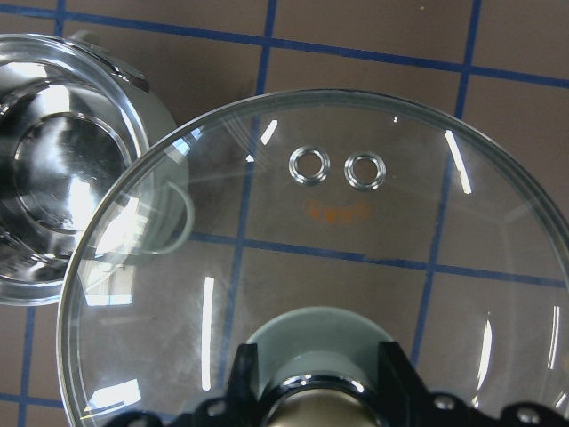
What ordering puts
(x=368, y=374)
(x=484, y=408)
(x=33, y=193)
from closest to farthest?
(x=368, y=374) < (x=484, y=408) < (x=33, y=193)

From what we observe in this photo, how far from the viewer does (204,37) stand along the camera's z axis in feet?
1.54

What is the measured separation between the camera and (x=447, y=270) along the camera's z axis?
1.355 ft

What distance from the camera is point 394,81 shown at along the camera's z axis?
0.47 m

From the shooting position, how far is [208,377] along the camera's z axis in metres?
0.23

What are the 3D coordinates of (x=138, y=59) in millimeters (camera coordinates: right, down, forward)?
(-175, -175, 473)

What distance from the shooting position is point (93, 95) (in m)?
0.42

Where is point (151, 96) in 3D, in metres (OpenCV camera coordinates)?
(-0.131, -0.109, 0.390)

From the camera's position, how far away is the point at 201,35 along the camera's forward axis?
46.9cm

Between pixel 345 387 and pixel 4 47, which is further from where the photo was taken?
pixel 4 47

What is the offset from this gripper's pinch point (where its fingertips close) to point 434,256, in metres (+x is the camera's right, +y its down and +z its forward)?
(0.132, -0.015, 0.246)

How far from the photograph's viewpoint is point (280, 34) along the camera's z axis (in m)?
0.47

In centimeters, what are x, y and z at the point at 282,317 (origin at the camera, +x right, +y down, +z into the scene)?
(-0.3, 4.1, 15.7)

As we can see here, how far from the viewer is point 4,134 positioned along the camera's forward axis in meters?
0.43

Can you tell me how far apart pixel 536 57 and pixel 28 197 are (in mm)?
595

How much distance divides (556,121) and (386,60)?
0.21 metres

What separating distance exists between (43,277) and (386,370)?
0.39 metres

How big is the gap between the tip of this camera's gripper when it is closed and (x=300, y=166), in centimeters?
11.0

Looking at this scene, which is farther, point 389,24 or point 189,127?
point 389,24

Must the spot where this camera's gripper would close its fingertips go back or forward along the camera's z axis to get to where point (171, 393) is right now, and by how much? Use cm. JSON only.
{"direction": "forward", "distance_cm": 6.5}

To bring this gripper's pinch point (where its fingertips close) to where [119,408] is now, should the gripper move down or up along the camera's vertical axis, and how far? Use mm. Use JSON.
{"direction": "down", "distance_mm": 44}

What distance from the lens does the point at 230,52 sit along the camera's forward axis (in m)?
0.47

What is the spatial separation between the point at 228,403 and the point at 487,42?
0.49 metres

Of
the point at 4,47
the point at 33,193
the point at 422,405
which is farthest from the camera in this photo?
the point at 33,193

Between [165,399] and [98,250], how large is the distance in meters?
0.09

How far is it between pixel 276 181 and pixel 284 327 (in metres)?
0.10

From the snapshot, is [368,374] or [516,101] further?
[516,101]
